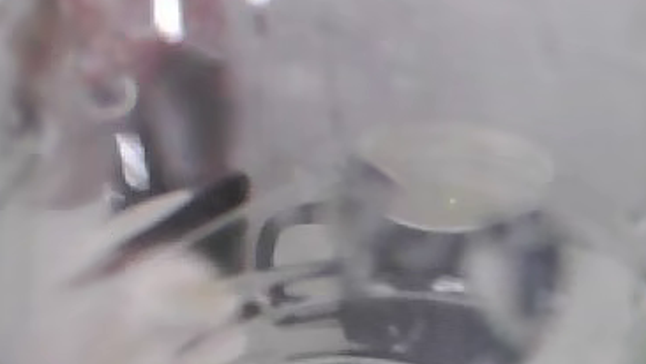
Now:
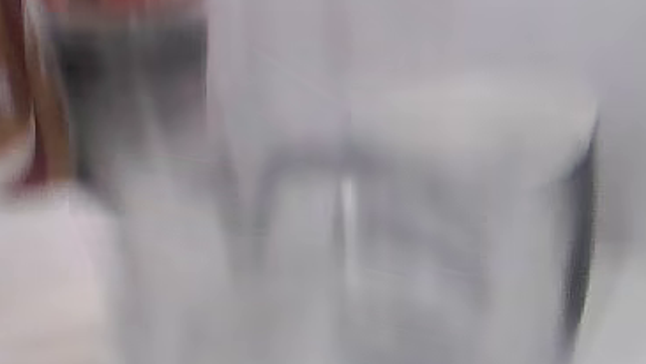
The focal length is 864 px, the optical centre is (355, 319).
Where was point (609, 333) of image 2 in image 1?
[579, 317]
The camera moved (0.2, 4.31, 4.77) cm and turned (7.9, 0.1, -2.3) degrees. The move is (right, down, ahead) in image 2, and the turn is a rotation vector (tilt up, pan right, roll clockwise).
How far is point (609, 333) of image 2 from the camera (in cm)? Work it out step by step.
In image 1: (579, 317)
Lens distortion: small
Corrected for the turn = (579, 317) rotated by (-7.9, -0.1, 2.3) degrees = (577, 446)
Shift in y = 446 - 333 = 113 px
Pixels from centre = 446 - 319 = 127 px
Depth = (focal length * move down - pixels from centre * move ahead) / shift = (864 * 4.31 - 127 * 4.77) / 113 = (3723.84 - 605.79) / 113 = 3118.05 / 113 = 27.6 cm
